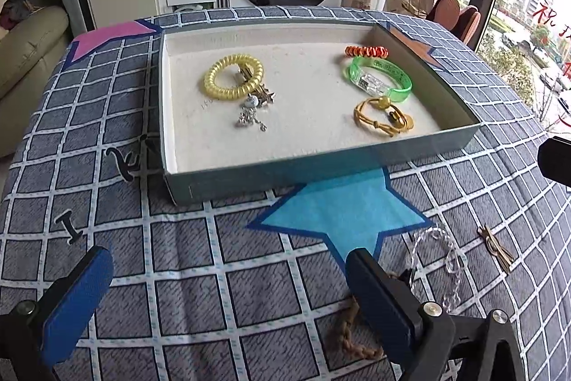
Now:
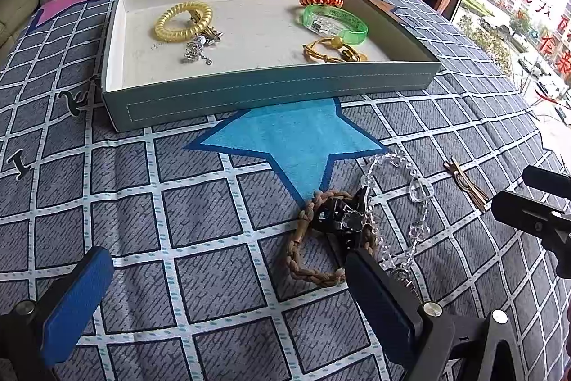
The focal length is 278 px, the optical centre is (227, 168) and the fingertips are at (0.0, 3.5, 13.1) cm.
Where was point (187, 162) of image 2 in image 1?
[249, 243]
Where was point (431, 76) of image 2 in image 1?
[471, 135]
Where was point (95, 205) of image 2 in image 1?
[159, 283]
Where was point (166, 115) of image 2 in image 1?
[226, 192]
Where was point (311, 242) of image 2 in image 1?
[360, 320]
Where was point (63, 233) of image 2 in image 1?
[126, 307]
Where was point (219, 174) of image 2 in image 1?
[280, 256]
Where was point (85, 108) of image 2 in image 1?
[138, 174]
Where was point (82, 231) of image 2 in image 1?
[146, 308]
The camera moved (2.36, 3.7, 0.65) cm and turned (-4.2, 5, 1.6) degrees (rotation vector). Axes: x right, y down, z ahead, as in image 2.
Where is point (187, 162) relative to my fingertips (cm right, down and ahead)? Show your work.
In image 1: (249, 243)
Lens distortion: small
Corrected for the turn = (249, 243) rotated by (4.2, -5, -1.6) degrees = (226, 221)
Parallax in y = 221 - 162 = 59 px
Pixels from centre = 221 - 168 = 53 px
Depth = (focal length * move down - pixels from centre * move ahead) / parallax = (278 * 3.7 - 53 * 0.65) / 59 = (1028.6 - 34.45) / 59 = 994.15 / 59 = 16.8 cm
Right of the camera = (x - centre x) * depth / focal length = (187 - 227) * 16.8 / 278 = -2.4 cm
Down from the camera = (y - centre y) * depth / focal length = (162 - 168) * 16.8 / 278 = -0.4 cm
From the fingertips = (right, down, depth) - fingertips = (-2.4, -0.4, 16.8) - (0.0, 3.5, 13.1) = (-2.4, -3.9, 3.7) cm
Between the fingers? no
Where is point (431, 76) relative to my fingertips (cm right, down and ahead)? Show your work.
In image 1: (471, 135)
Lens distortion: too large to triangulate
Depth by eye ~ 20.5 cm
Right of the camera ~ 19.8 cm
Down from the camera ~ -8.9 cm
From the fingertips = (right, down, depth) - fingertips = (19.8, -8.9, 20.5) - (0.0, 3.5, 13.1) = (19.8, -12.4, 7.4) cm
Between the fingers? no
